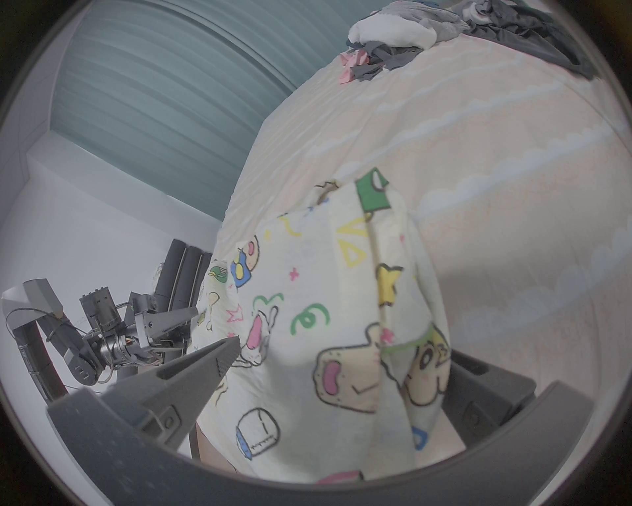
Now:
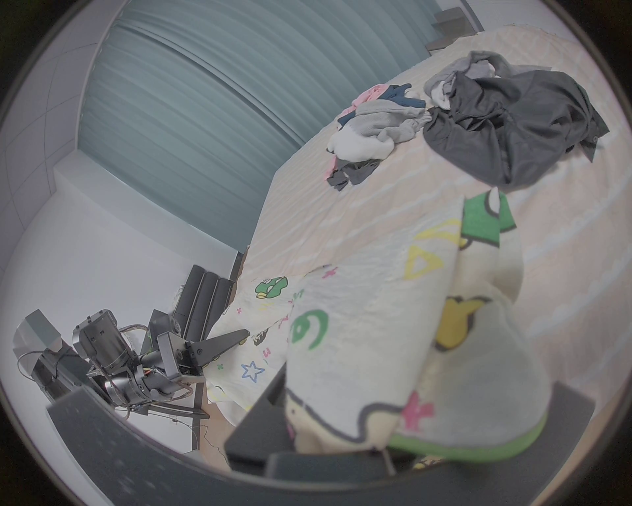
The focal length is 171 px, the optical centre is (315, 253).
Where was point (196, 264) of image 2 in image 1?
[176, 238]
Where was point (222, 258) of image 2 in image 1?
[205, 230]
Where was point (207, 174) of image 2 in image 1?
[185, 132]
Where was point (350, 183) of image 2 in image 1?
[385, 69]
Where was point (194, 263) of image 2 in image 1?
[174, 237]
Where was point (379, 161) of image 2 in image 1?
[422, 49]
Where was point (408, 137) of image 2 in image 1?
[450, 34]
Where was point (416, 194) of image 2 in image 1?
[494, 60]
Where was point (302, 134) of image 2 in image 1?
[295, 79]
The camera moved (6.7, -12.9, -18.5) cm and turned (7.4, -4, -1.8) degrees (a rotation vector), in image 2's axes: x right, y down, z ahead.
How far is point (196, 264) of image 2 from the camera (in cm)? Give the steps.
In image 1: (176, 238)
Lens distortion: too large to triangulate
Estimated depth: about 175.8 cm
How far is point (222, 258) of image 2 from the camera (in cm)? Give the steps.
In image 1: (205, 230)
Lens distortion: too large to triangulate
Estimated depth: about 206.5 cm
